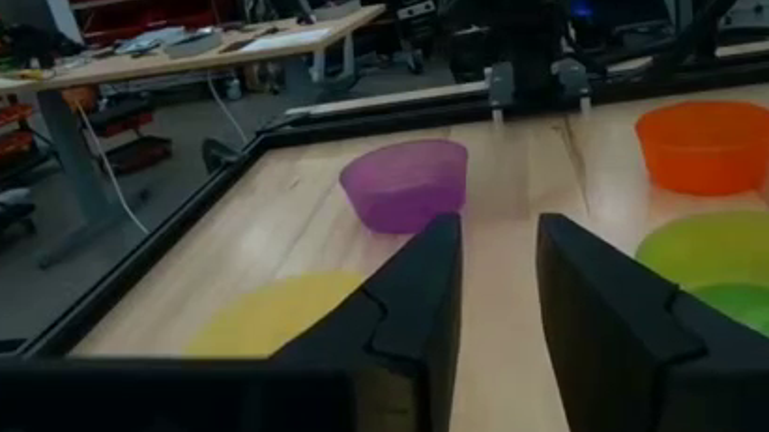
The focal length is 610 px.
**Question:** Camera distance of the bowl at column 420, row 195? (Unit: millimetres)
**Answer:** I'd estimate 520 millimetres.

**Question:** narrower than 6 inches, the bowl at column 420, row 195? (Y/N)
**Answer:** Y

